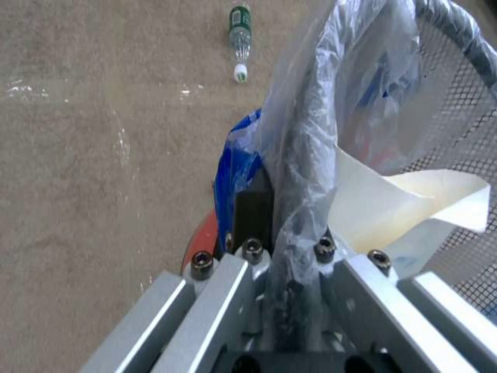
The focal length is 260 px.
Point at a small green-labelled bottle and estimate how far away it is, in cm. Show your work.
Position in the image: (240, 41)
Edges: (230, 43), (251, 43)
Size in pixels = 251 - 230 = 21 px
Real size ~ 5.4 cm
Depth = focal length * real size / size in pixels = 260 * 5.4 / 21 = 66.9 cm
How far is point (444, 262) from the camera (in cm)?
19.5
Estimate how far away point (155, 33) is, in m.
0.592
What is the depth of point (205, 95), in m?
0.592
